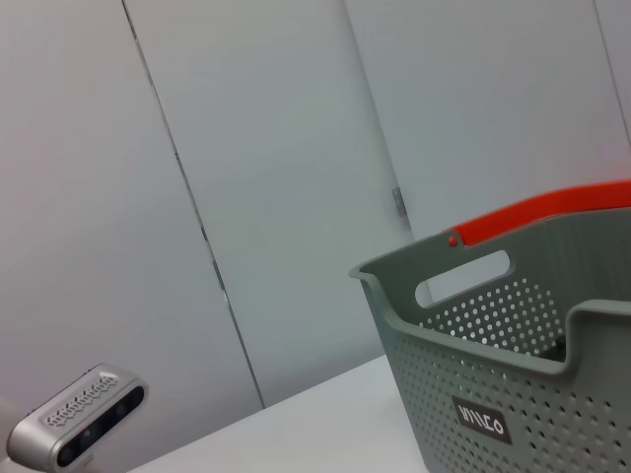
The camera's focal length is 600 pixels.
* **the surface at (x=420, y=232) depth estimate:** 903 millimeters
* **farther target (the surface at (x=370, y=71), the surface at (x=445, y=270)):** The surface at (x=370, y=71)
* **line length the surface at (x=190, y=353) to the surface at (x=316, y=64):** 467 millimeters
